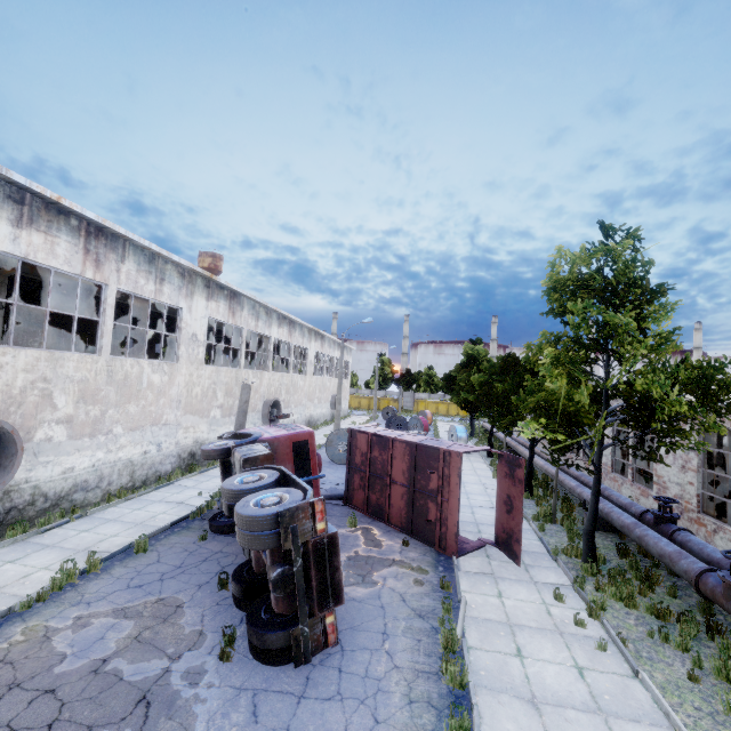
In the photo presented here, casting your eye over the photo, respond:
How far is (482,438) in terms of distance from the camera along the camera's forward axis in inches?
1419

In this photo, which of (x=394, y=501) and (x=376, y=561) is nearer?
(x=376, y=561)

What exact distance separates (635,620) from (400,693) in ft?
19.8

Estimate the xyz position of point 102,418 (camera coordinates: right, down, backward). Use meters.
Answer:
(-9.65, 1.95, -13.39)

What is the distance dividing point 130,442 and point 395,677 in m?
13.3

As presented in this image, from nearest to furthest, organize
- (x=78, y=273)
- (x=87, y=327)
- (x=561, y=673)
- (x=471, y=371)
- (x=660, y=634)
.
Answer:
(x=561, y=673) < (x=660, y=634) < (x=78, y=273) < (x=471, y=371) < (x=87, y=327)

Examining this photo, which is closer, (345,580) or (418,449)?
(345,580)

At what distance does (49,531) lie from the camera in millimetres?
10914

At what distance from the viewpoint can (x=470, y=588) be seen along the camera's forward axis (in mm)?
9195

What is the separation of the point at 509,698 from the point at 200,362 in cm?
1779

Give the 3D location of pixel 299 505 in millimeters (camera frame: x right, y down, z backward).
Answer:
(-1160, 2470, -6453)

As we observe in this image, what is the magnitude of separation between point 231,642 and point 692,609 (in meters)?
10.7

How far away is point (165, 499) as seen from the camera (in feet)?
46.6

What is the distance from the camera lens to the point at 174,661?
6.30m

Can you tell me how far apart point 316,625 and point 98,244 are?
1388 cm

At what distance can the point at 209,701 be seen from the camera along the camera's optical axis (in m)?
5.58

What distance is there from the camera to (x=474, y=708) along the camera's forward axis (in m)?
5.58

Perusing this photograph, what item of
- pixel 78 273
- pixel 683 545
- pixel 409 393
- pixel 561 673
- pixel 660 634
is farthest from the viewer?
pixel 409 393

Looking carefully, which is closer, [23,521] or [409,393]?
[23,521]

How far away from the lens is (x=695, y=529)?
42.5 feet

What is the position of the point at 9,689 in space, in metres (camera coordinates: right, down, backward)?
(-5.44, 4.95, -5.59)

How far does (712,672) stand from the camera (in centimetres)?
682

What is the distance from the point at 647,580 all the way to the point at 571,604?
2.61 m
